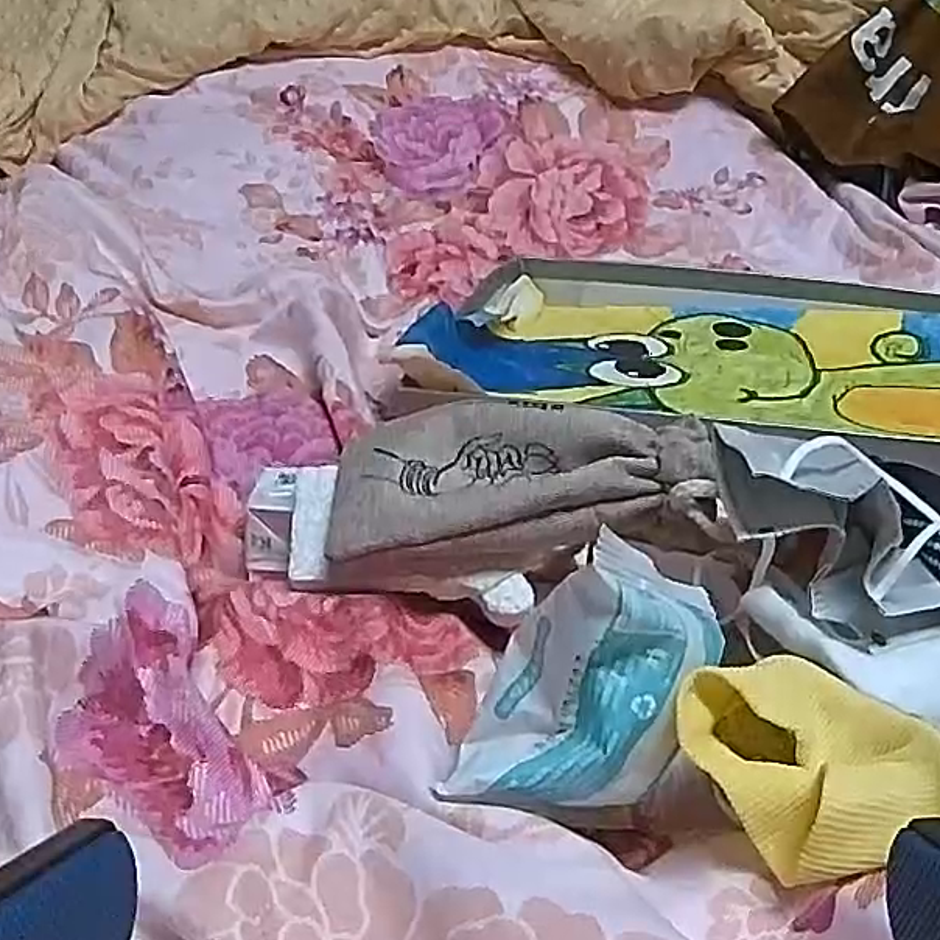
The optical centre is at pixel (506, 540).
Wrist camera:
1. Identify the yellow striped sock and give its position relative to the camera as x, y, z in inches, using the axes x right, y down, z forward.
[3.3, 2.2, 12.4]
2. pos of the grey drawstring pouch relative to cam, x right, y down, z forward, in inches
[-0.2, -0.9, 16.4]
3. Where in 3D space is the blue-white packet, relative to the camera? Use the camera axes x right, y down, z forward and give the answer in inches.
[0.8, 1.7, 12.6]
